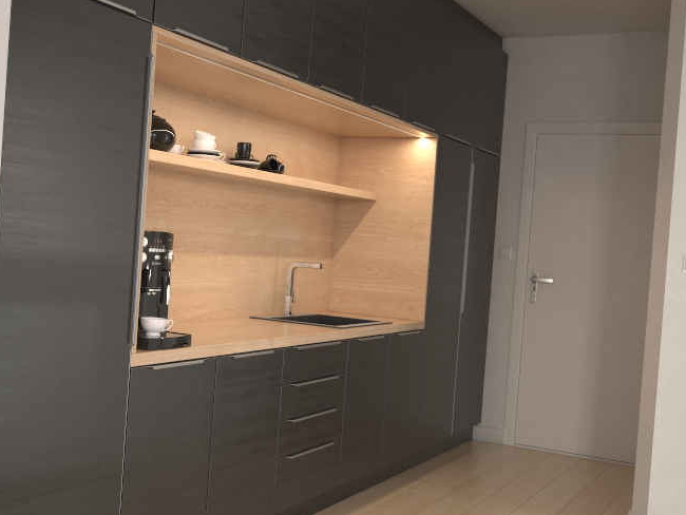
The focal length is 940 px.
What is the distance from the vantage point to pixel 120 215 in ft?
9.32

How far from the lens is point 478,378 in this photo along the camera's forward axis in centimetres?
627

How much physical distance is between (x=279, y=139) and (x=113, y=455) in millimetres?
2363

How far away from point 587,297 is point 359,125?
6.94 ft

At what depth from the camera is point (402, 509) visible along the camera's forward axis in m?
4.52

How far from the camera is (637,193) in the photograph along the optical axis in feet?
19.7

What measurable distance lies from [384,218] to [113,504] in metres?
2.85

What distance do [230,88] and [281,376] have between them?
1233 millimetres

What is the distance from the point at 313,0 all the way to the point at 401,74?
0.98 metres

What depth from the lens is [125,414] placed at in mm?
2925

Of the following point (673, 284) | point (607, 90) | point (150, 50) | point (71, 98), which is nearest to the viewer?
point (71, 98)

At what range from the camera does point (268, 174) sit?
4289 millimetres

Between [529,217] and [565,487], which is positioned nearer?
[565,487]

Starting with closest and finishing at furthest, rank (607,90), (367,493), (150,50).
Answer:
(150,50), (367,493), (607,90)

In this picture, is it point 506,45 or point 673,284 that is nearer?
point 673,284

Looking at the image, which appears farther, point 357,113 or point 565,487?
point 565,487

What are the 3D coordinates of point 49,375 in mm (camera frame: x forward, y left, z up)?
(2601, 834, -335)

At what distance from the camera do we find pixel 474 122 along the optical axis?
19.1 feet

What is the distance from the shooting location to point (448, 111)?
5388mm

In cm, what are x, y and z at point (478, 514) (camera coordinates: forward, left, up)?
(455, -65, -123)

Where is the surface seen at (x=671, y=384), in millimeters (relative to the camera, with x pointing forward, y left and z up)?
(4424, -1499, -583)

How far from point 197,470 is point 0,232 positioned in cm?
130

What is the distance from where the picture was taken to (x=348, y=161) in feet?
18.0
